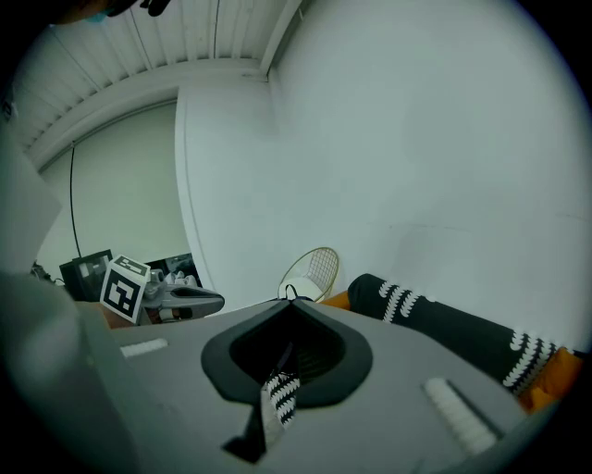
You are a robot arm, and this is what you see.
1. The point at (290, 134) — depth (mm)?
Around 1122 mm
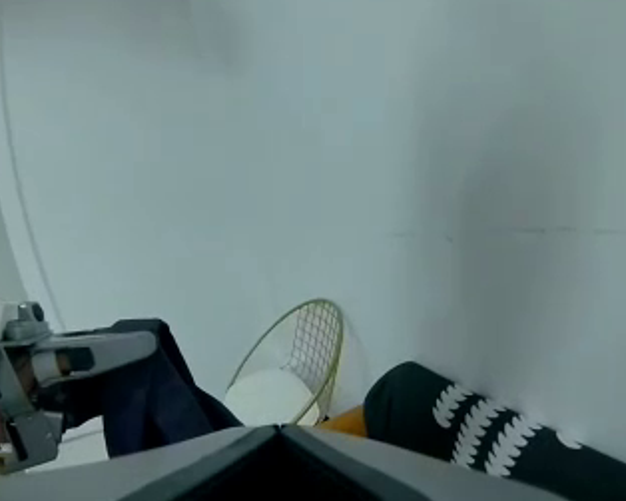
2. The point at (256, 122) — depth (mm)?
Around 1021 mm
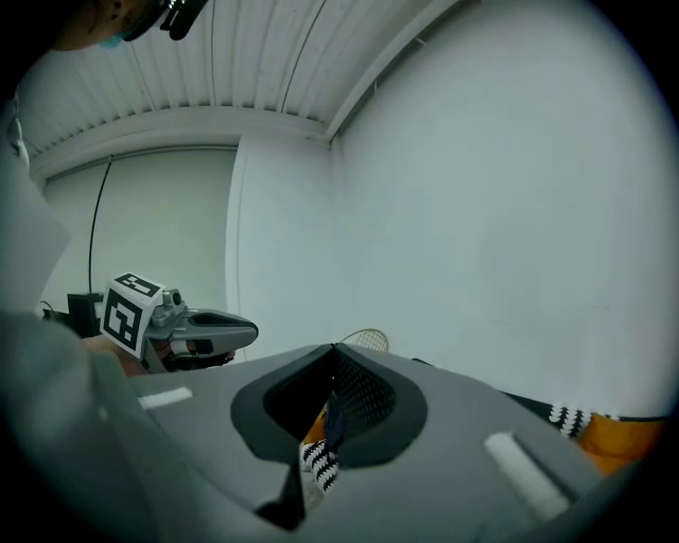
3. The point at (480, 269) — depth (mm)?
Around 569 mm
